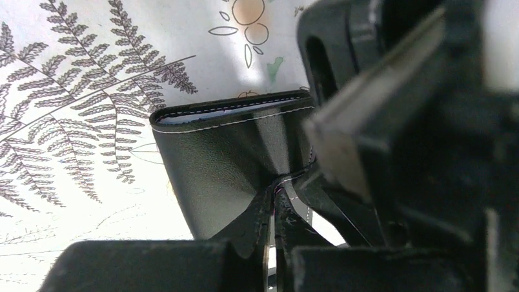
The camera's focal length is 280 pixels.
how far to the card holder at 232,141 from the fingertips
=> 38 millimeters away.
